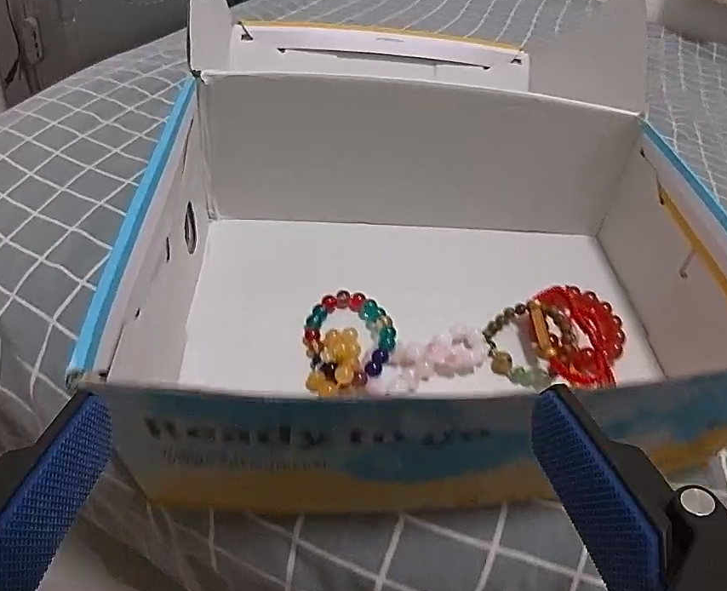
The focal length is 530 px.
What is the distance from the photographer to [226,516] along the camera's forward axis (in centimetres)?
25.9

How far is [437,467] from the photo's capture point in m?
0.21

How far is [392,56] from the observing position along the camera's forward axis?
0.53 m

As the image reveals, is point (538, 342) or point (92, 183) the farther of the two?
point (92, 183)

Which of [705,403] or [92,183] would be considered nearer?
[705,403]

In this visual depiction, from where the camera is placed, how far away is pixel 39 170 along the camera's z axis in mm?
403

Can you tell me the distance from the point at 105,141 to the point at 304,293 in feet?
0.91

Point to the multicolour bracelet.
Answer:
[350, 329]

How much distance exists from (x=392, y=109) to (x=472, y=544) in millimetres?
269

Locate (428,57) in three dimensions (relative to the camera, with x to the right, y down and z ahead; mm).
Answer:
(77, -263, 538)

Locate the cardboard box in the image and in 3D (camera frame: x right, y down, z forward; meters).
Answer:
(435, 444), at (0.027, 0.056, 0.190)

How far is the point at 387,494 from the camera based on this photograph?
227mm

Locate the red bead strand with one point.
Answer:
(586,322)

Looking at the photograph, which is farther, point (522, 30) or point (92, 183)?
point (522, 30)

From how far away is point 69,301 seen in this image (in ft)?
1.02

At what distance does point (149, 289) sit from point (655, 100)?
0.89 metres

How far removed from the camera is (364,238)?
1.273 feet

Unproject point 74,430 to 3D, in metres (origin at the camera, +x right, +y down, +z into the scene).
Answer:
(-0.057, 0.028, 0.091)

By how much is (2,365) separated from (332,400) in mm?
281

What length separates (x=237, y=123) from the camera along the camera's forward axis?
1.077 feet
